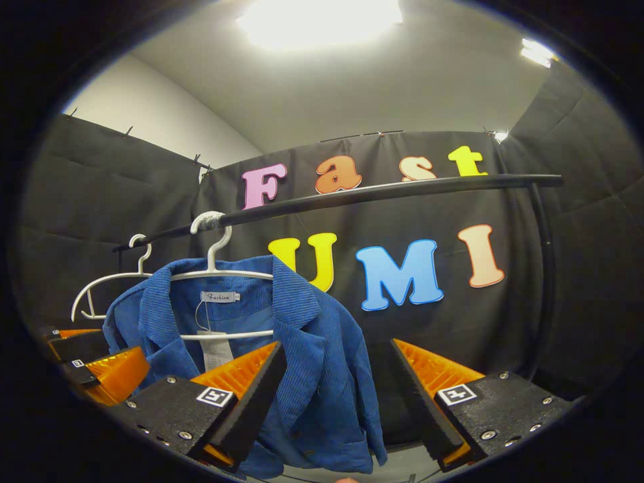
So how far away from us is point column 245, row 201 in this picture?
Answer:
43.2 inches
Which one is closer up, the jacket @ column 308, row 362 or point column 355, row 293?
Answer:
the jacket @ column 308, row 362
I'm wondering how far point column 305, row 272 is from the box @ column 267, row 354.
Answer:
I'd need a view that shows the box, and this one doesn't.
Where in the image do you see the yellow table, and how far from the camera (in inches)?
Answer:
I can't tell, because I don't see any yellow table.
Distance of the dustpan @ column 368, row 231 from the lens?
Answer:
I don't see the dustpan anywhere in the frame.
